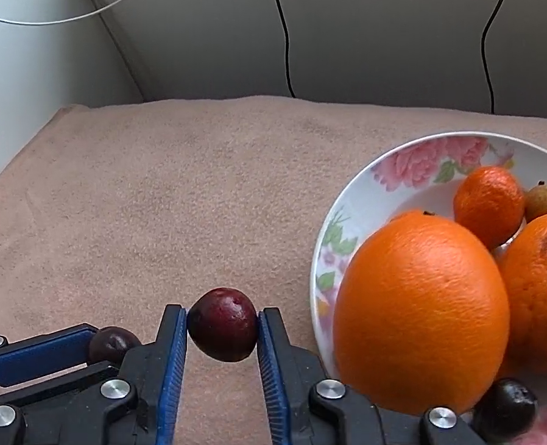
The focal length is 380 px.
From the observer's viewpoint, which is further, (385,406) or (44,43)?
(44,43)

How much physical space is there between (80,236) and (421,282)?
0.817ft

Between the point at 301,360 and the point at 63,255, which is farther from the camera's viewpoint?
the point at 63,255

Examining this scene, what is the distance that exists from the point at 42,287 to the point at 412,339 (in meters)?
0.253

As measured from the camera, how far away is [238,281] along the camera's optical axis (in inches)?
8.24

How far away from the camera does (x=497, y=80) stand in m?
0.341

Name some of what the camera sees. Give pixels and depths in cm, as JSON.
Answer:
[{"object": "red cherry", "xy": [222, 332], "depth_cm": 11.1}]

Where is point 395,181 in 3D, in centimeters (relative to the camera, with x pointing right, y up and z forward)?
(6.7, 2.2, 19.7)

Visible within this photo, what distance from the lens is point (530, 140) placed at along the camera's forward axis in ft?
0.733

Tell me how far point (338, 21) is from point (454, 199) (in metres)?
0.267

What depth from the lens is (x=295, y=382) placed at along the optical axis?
8.2 cm

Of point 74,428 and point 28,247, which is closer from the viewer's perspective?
point 74,428

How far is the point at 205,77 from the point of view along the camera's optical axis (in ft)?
1.582

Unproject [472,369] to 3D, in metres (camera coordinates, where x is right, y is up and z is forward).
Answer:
(0.058, -0.041, 0.090)

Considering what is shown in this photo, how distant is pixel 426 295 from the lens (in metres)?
0.098

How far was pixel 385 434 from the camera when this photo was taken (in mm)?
70

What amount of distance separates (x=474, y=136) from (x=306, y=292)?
0.134m

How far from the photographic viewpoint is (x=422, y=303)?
0.318ft
